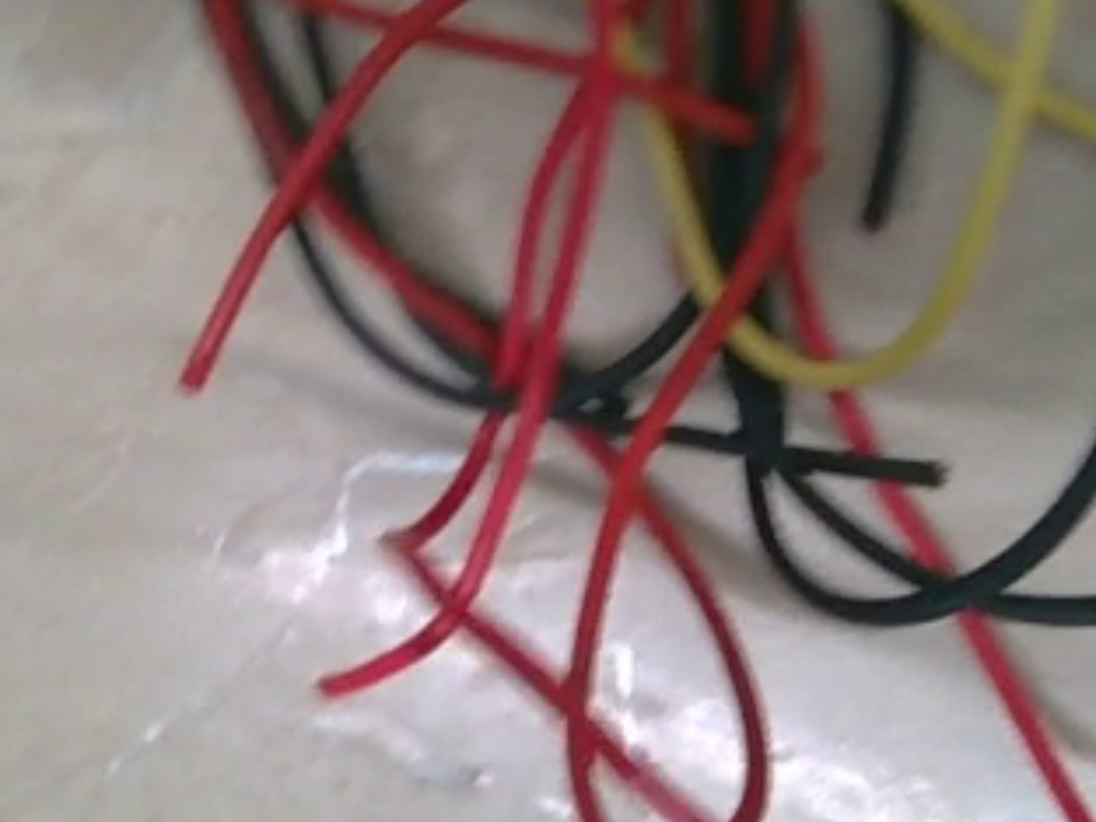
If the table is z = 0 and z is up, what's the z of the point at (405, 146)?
About 0.000 meters
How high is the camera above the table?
About 0.181 meters
